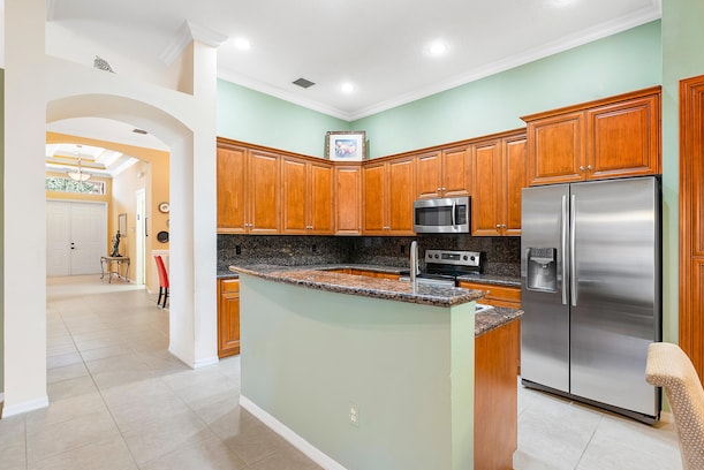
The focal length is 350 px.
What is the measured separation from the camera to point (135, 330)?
195 inches

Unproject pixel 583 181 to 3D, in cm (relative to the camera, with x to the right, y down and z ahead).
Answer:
(189, -44, 280)

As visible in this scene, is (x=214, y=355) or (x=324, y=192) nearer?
(x=214, y=355)

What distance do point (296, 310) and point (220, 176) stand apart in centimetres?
240

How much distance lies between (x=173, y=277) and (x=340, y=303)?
9.58 ft

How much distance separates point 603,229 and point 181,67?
4.40 m

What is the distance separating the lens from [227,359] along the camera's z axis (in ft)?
12.5

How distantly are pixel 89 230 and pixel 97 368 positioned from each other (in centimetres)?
996

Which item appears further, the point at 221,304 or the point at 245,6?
the point at 221,304

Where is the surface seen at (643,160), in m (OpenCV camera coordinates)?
(2.20, -0.56, 2.57)

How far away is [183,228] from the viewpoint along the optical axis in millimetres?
3817

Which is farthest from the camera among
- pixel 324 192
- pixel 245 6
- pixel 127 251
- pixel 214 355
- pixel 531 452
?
pixel 127 251

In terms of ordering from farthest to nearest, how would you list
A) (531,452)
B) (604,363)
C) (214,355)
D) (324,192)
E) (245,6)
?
1. (324,192)
2. (214,355)
3. (245,6)
4. (604,363)
5. (531,452)

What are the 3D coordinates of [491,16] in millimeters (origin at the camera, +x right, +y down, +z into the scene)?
(1283, -2005, 3166)

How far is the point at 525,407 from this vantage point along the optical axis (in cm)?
274

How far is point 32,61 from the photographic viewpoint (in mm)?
2670

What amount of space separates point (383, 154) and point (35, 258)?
4.16 metres

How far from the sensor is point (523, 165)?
11.6 ft

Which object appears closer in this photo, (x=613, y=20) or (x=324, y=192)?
(x=613, y=20)

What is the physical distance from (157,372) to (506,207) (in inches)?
154

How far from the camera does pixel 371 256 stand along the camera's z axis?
212 inches

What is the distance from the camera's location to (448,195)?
4163 mm

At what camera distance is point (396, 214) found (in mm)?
4716
